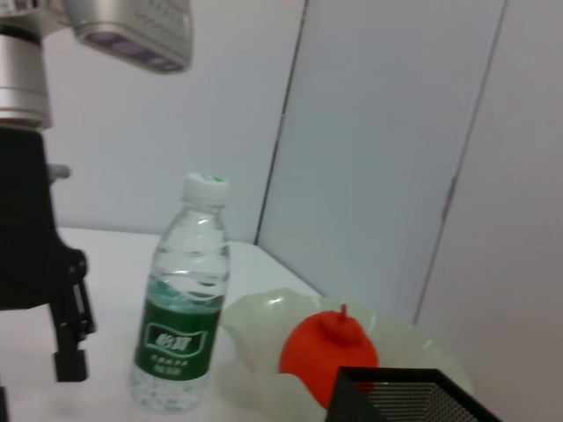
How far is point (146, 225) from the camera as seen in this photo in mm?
844

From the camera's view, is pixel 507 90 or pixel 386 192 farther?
pixel 386 192

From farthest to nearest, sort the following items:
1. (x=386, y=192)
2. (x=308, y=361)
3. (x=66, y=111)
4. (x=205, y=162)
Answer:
(x=205, y=162), (x=66, y=111), (x=386, y=192), (x=308, y=361)

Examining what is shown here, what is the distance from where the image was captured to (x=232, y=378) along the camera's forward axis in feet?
1.553

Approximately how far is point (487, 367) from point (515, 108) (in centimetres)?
24.6

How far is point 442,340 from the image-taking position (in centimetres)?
55.8

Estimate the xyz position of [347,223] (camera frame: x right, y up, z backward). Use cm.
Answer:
(8.1, -1.5, -71.5)

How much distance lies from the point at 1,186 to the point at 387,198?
0.465 metres

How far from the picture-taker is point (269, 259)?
85.7cm

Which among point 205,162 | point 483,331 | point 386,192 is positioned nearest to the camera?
point 483,331

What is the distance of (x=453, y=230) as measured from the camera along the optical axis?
0.559 meters

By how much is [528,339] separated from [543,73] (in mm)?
240

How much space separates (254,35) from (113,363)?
56.2 centimetres

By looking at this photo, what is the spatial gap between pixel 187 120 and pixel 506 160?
488mm

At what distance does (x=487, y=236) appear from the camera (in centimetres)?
52.2

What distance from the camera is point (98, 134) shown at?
0.775 metres

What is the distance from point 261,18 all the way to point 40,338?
1.895 feet

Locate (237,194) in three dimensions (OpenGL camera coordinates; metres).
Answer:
(-0.084, 0.030, -0.898)

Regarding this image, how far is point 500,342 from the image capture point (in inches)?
19.67

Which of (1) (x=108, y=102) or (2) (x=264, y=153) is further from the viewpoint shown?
(2) (x=264, y=153)

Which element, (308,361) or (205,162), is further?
(205,162)

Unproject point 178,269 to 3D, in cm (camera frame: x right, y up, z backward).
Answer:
(-7.9, -4.1, -38.4)

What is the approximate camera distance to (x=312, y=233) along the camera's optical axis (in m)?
0.787
